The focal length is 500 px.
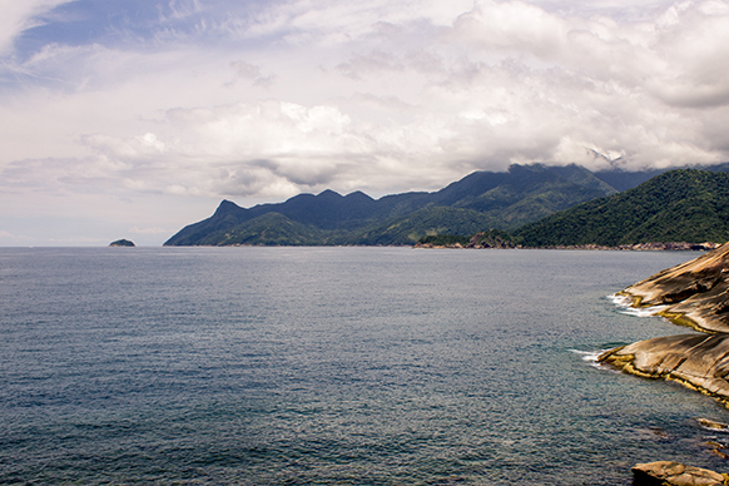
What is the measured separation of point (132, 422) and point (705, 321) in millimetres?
66229

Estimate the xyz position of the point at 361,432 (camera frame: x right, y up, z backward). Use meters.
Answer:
(-0.21, -12.43, -32.36)

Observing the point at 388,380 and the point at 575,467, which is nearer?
the point at 575,467

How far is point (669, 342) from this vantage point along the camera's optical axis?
47.6 meters

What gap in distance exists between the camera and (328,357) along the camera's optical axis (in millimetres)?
52591

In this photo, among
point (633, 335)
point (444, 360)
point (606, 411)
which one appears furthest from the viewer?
point (633, 335)

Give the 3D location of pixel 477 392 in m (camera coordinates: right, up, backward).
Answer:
(9.24, -12.28, -40.69)

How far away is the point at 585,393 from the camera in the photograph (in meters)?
40.2

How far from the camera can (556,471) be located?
26.9 m

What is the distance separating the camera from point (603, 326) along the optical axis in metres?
69.5

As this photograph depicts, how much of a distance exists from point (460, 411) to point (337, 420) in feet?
29.6

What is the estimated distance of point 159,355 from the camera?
52.8 meters

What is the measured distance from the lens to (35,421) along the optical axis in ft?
111

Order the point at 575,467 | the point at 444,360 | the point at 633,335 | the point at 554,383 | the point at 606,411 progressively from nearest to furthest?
the point at 575,467
the point at 606,411
the point at 554,383
the point at 444,360
the point at 633,335

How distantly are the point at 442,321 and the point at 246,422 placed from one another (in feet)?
149

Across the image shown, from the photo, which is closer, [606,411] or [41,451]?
[41,451]

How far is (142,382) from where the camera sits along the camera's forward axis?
141ft

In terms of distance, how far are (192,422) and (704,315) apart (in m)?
64.7

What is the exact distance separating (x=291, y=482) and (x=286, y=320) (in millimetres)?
51032

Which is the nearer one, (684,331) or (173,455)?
(173,455)

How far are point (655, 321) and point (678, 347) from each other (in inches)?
1100

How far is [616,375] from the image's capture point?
45290 mm

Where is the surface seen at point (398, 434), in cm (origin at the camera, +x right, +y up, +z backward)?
(223, -1244, -3219)
